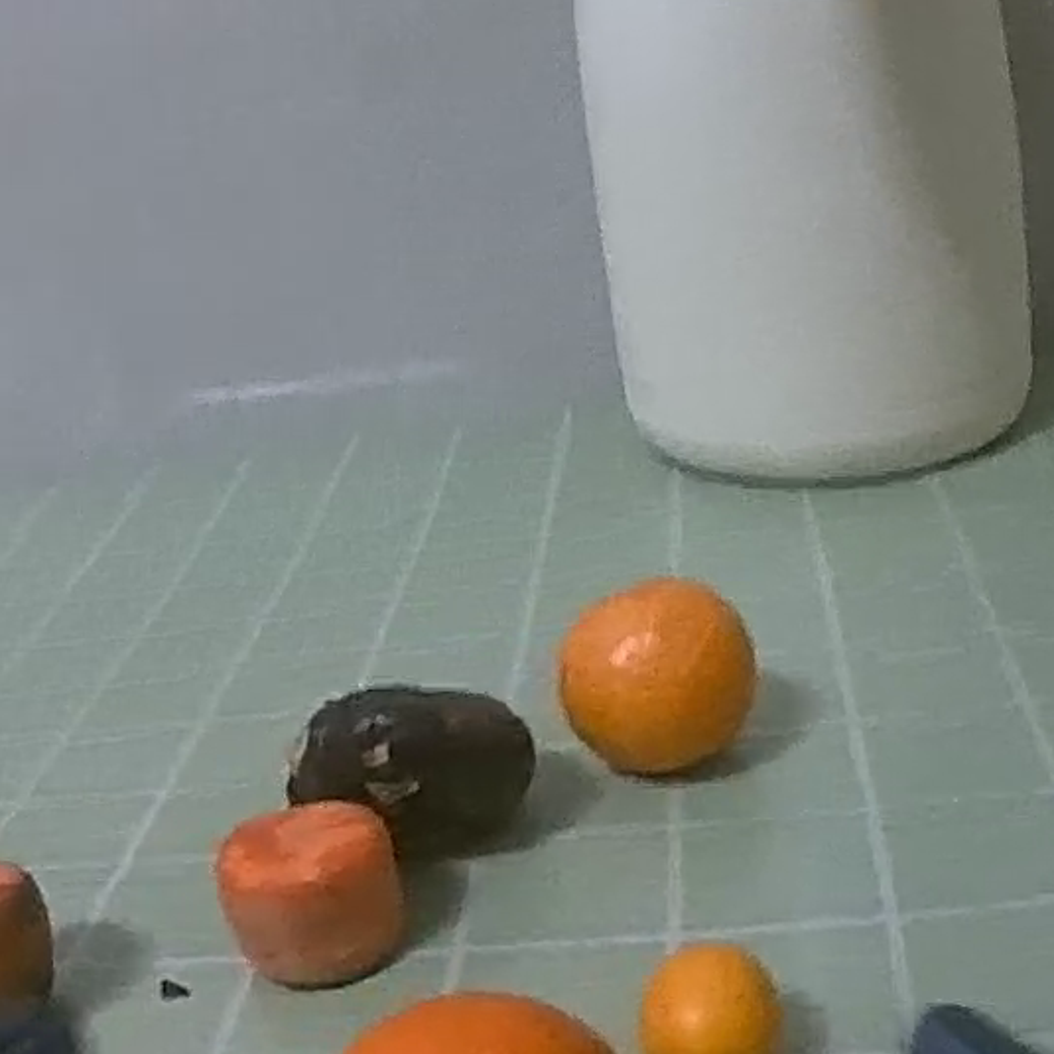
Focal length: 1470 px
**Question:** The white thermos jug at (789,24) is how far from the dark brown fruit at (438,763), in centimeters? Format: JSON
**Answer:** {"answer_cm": 21.8}

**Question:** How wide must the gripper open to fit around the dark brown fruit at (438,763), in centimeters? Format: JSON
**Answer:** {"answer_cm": 2.6}

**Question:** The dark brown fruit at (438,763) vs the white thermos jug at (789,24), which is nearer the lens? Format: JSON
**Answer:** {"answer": "dark brown fruit"}

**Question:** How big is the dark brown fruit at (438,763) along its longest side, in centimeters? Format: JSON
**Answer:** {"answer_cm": 4.0}

